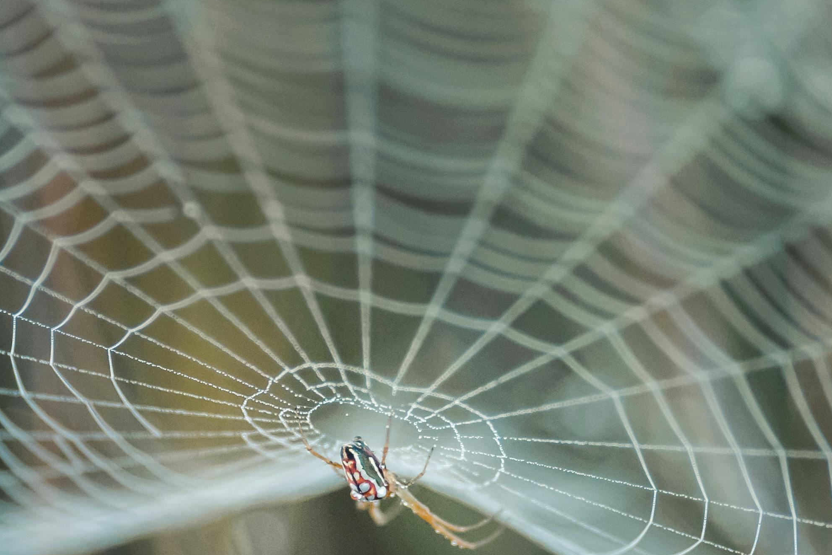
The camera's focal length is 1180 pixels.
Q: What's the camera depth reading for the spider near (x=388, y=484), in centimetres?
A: 7.6 centimeters
